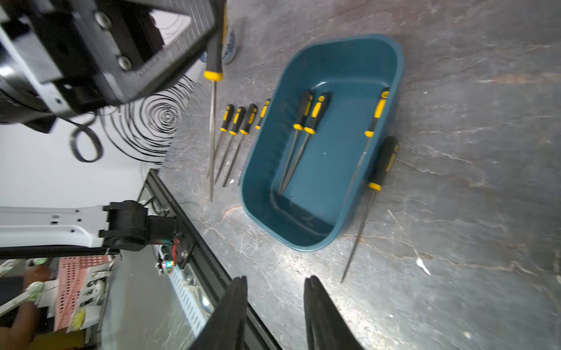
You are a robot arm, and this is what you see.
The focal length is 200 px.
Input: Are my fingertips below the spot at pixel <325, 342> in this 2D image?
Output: No.
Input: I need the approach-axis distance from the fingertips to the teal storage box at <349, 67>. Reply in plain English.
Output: Along the gripper's pointing direction, the teal storage box at <349, 67> lies ahead of the fingertips by 25cm.
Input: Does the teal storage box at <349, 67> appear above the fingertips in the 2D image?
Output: Yes.
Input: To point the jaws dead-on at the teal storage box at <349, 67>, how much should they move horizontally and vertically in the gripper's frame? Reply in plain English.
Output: To center the teal storage box at <349, 67> on the tool axis, the gripper moves 10cm right and 9cm up.
